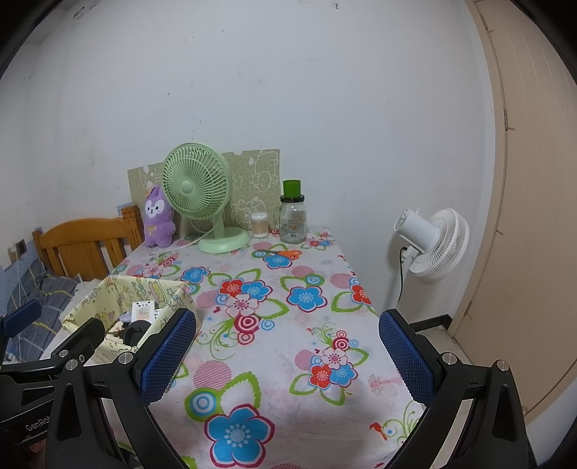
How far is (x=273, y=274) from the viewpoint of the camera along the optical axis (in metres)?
0.535

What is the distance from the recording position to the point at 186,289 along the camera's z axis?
0.326 metres

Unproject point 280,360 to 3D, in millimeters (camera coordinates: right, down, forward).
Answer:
(-10, 172, 306)

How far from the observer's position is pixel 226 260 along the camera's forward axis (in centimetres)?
60.4

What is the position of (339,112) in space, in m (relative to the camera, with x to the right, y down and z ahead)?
(0.182, -0.469, 0.656)

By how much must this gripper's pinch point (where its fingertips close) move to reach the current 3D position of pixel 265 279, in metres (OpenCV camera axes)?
(-0.052, 0.038, 0.389)

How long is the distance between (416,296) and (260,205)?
925 mm

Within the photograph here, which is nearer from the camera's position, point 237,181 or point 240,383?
point 240,383

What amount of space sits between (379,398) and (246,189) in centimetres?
71.7

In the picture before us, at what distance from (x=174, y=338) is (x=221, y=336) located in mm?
299

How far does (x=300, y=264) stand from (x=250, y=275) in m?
0.132

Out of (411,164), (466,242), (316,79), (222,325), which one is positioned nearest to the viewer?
(222,325)

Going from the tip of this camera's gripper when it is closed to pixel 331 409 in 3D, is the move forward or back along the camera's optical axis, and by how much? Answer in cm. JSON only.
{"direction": "forward", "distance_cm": 9.6}

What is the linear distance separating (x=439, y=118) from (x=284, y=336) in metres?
0.991

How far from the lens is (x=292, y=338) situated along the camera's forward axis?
34.8cm

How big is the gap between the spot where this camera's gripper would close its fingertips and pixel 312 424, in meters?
0.200

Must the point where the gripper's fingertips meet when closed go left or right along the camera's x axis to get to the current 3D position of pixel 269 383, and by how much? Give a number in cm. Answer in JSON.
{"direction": "left", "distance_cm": 2.6}

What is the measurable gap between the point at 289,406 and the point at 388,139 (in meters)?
0.851

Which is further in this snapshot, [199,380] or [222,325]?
[222,325]

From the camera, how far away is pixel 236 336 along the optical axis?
35.2cm

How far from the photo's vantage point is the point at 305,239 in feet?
2.333

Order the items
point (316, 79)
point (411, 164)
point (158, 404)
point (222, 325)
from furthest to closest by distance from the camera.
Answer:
point (411, 164) → point (316, 79) → point (222, 325) → point (158, 404)

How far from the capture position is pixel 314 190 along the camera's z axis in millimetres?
771

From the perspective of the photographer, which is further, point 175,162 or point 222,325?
point 175,162

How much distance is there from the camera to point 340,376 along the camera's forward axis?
27.4 cm

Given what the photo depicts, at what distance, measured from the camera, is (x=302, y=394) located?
9.87 inches

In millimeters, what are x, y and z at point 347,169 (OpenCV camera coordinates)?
(216, -279, 743)
